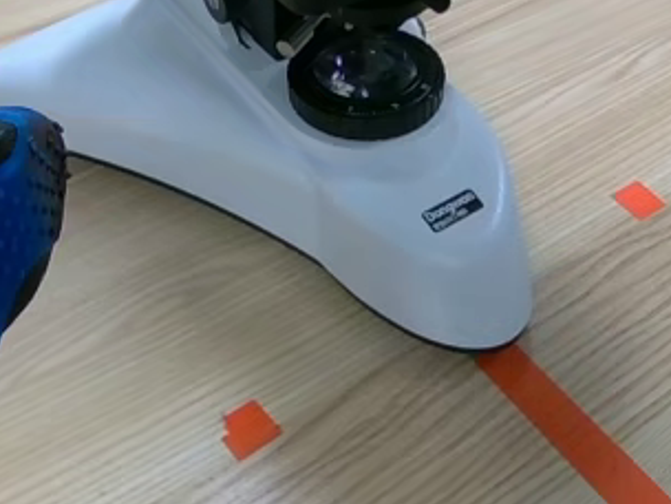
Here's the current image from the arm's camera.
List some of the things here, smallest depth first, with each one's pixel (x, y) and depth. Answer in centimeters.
1. orange tape: [250, 427]; 33.1 cm
2. orange tape: [636, 197]; 41.8 cm

